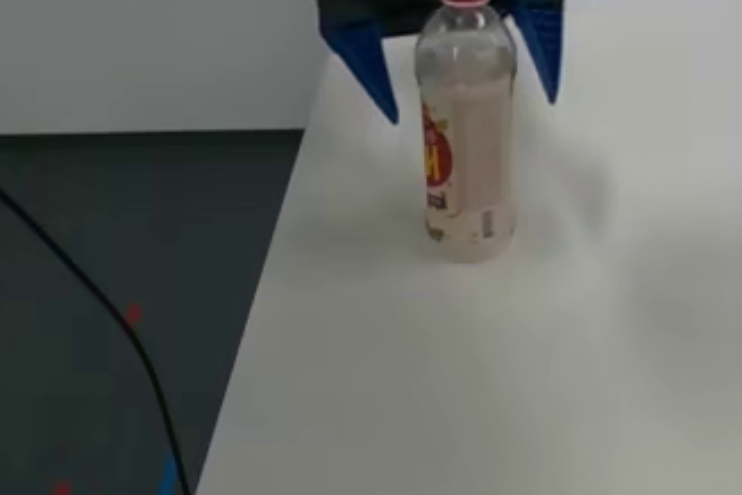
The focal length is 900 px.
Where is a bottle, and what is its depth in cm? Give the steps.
Pixel: (464, 66)
Edge pixels: (423, 103), (511, 103)
Span in pixels = 511 - 423 = 88 px
True span ~ 5.2 cm
Distance = focal length * true span / span in pixels = 900 * 5.2 / 88 = 53.2 cm
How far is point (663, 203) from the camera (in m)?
0.662
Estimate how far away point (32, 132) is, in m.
1.952
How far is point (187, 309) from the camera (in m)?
1.645
